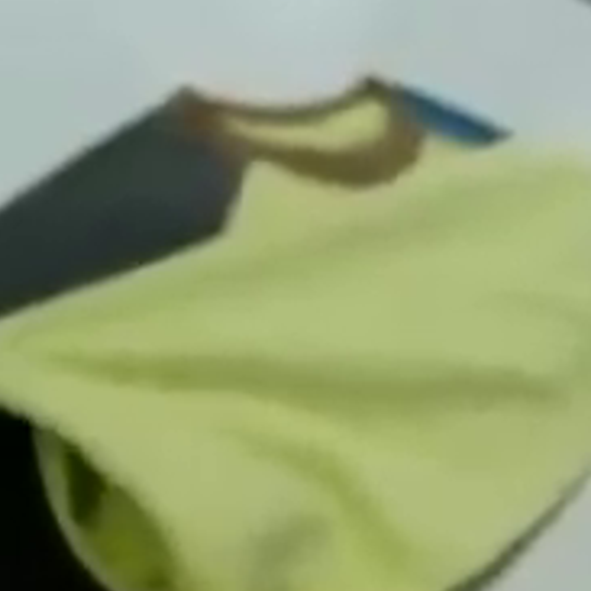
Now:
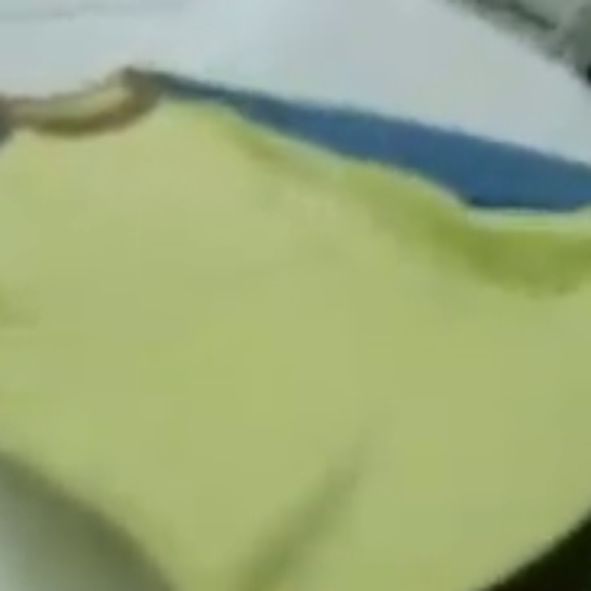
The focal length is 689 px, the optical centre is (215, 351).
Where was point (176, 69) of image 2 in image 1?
[415, 83]
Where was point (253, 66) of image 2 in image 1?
[503, 97]
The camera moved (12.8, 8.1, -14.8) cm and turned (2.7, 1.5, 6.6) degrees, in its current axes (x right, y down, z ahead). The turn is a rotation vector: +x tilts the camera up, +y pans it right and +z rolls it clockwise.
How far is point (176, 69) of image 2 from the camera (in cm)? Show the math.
Same point in image 1: (415, 83)
Lens distortion: too large to triangulate
Estimated depth ~ 53.5 cm
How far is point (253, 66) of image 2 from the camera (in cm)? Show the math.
Same point in image 1: (503, 97)
Lens distortion: too large to triangulate
Estimated depth ~ 56.9 cm
